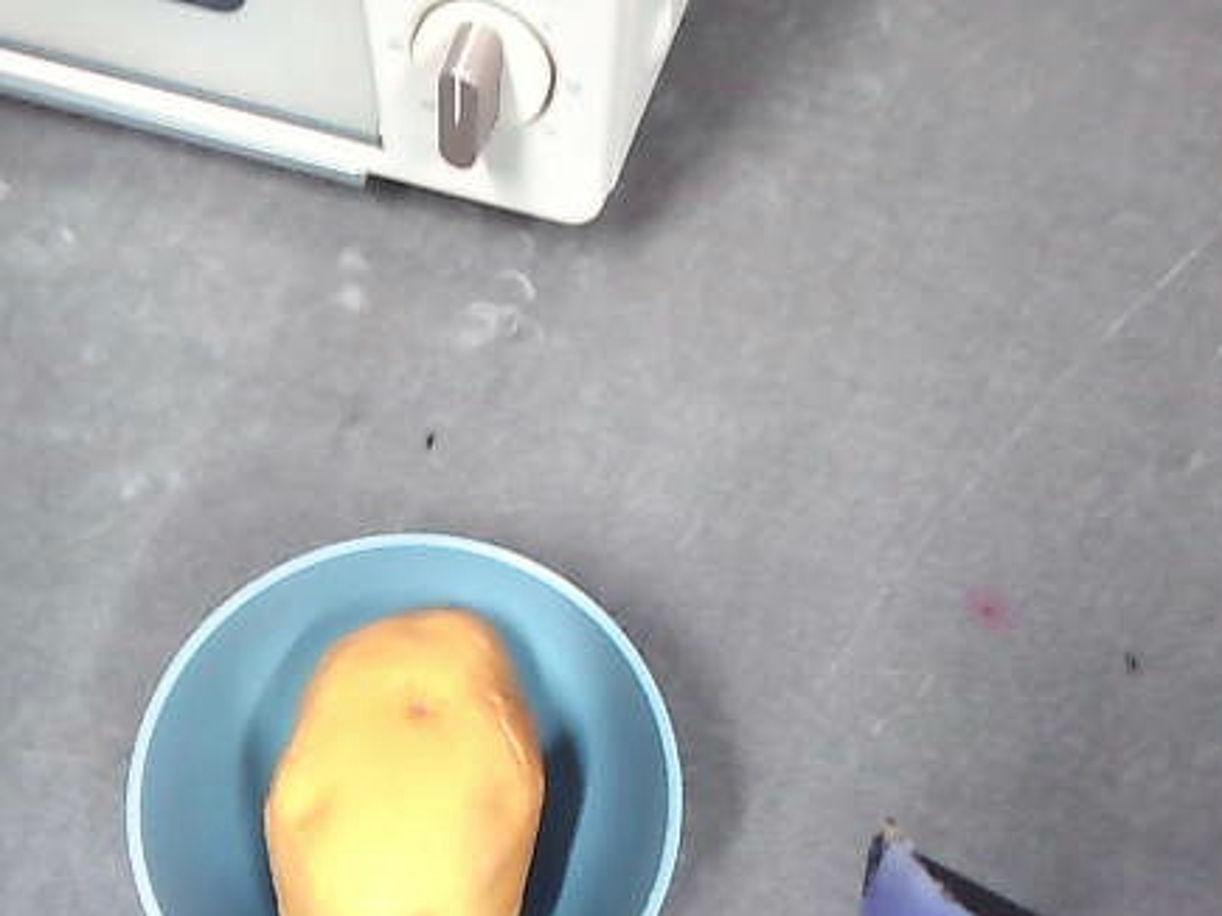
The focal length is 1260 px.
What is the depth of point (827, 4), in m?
0.39
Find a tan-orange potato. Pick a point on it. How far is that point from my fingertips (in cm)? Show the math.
Where the fingertips would meet: pixel (425, 869), depth: about 13.4 cm
Tan-orange potato: pixel (408, 810), depth: about 26.4 cm
Ahead = object depth - fingertip depth = 26.4 - 13.4 = 13.0 cm
Right of the fingertips: about -0.4 cm
Down from the fingertips: about 1.3 cm
Straight-line distance = sqrt(ahead^2 + right^2 + down^2) = sqrt(13.0^2 + (-0.4)^2 + 1.3^2) = 13.1 cm
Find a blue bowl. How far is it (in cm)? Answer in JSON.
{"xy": [192, 799], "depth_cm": 27.8}
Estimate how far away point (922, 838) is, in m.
0.31
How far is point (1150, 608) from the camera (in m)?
0.33
